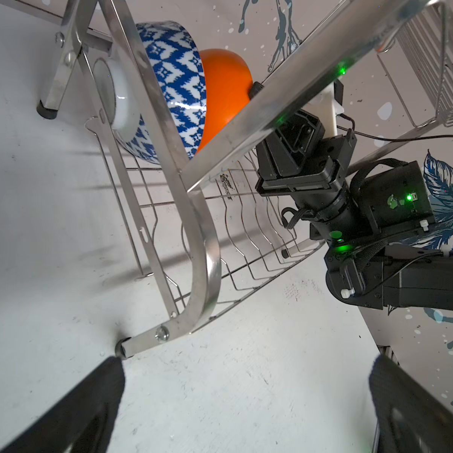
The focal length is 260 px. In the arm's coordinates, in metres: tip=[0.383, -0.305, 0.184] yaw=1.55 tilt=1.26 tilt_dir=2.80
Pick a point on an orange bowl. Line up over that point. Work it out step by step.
Orange bowl: pixel (223, 89)
Where the gripper would land: (83, 402)
Offset right in the picture ≈ -0.012 m (measured parallel to the ground, though from here the point appears right of the landing spot)
Offset up in the picture ≈ 0.194 m
Picture right, in the arm's axes = (cos(yaw), sin(yaw)) = (cos(1.55), sin(1.55)) = (0.021, 1.000)
Picture up, in the arm's axes = (-sin(yaw), cos(yaw)) = (-1.000, 0.021)
Move = offset right * picture right + offset up * picture up = -0.012 * (0.021, 1.000) + 0.194 * (-1.000, 0.021) = (-0.194, -0.008) m
New position = tip + move = (0.383, -0.305) + (-0.194, -0.008) = (0.189, -0.313) m
Length of the move = sqrt((-0.194)^2 + (-0.008)^2) = 0.194 m
Lined up already (within 0.02 m)? 0.194 >= 0.02, so no
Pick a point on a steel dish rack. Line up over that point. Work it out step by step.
Steel dish rack: pixel (206, 251)
Where the gripper would land: (83, 402)
Offset right in the picture ≈ -0.007 m (measured parallel to the ground, though from here the point appears right of the landing spot)
Offset up in the picture ≈ 0.054 m
Picture right, in the arm's axes = (cos(yaw), sin(yaw)) = (cos(1.55), sin(1.55)) = (0.021, 1.000)
Picture up, in the arm's axes = (-sin(yaw), cos(yaw)) = (-1.000, 0.021)
Move = offset right * picture right + offset up * picture up = -0.007 * (0.021, 1.000) + 0.054 * (-1.000, 0.021) = (-0.054, -0.006) m
New position = tip + move = (0.383, -0.305) + (-0.054, -0.006) = (0.329, -0.311) m
Length of the move = sqrt((-0.054)^2 + (-0.006)^2) = 0.054 m
Lined up already (within 0.02 m)? 0.054 >= 0.02, so no
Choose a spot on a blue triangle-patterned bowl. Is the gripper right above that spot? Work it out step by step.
Blue triangle-patterned bowl: pixel (176, 78)
Where the gripper would land: (83, 402)
Offset right in the picture ≈ -0.047 m (measured parallel to the ground, though from here the point appears right of the landing spot)
Offset up in the picture ≈ 0.175 m
Picture right, in the arm's axes = (cos(yaw), sin(yaw)) = (cos(1.55), sin(1.55)) = (0.021, 1.000)
Picture up, in the arm's axes = (-sin(yaw), cos(yaw)) = (-1.000, 0.021)
Move = offset right * picture right + offset up * picture up = -0.047 * (0.021, 1.000) + 0.175 * (-1.000, 0.021) = (-0.176, -0.043) m
New position = tip + move = (0.383, -0.305) + (-0.176, -0.043) = (0.207, -0.348) m
Length of the move = sqrt((-0.176)^2 + (-0.043)^2) = 0.181 m
Lined up (within 0.02 m)? 0.181 >= 0.02, so no
